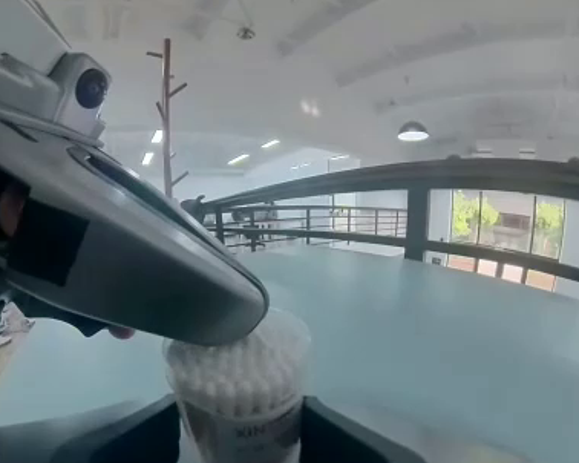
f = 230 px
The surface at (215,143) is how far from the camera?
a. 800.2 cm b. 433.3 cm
b
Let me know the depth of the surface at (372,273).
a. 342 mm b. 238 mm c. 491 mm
c
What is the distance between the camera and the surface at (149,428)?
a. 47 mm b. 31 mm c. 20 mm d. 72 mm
a
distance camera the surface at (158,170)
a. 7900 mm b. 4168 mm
b
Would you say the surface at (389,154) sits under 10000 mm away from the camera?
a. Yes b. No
a
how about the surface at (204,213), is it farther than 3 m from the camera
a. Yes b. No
b
